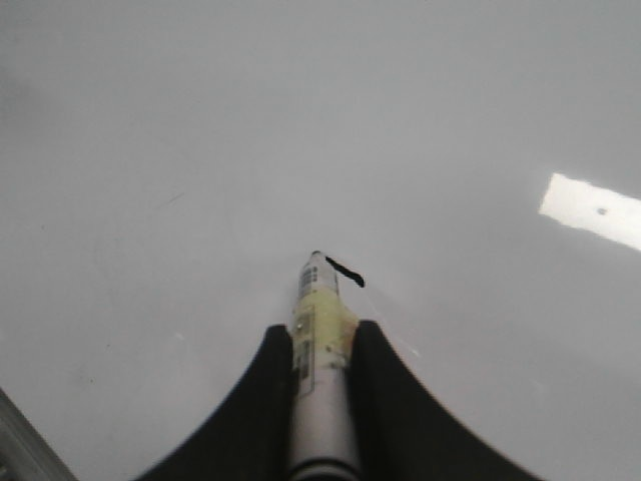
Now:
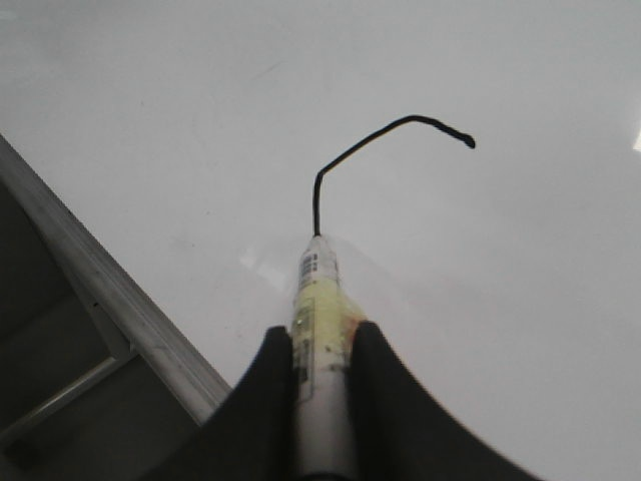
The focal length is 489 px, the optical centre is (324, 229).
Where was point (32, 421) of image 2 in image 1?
out of view
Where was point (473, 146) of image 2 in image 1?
[363, 284]
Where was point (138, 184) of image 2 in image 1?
[35, 313]
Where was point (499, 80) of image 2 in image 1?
[383, 223]
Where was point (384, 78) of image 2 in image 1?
[283, 215]
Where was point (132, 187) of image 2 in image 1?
[29, 316]
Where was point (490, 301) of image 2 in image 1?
hidden
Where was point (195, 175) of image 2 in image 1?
[97, 305]
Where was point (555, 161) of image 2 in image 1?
[434, 302]
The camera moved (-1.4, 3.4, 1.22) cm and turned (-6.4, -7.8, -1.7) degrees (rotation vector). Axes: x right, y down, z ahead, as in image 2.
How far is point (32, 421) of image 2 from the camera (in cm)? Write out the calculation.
Match in image 1: out of view, so can't triangulate
Estimated depth ≈ 104.0 cm
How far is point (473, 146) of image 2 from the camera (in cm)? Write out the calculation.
Match in image 1: (363, 284)
Lens distortion: small
With the camera's turn undone = (363, 284) rotated by (6.4, 7.8, 1.7) degrees = (430, 232)
Shift in y = 232 - 146 = 86 px
Pixels from centre = 232 - 229 = 3 px
Depth = (focal length × move down - pixels from centre × move ahead) / shift = (489 × 3.4 - 3 × 1.22) / 86 = (1662.6 - 3.66) / 86 = 1658.94 / 86 = 19.3 cm
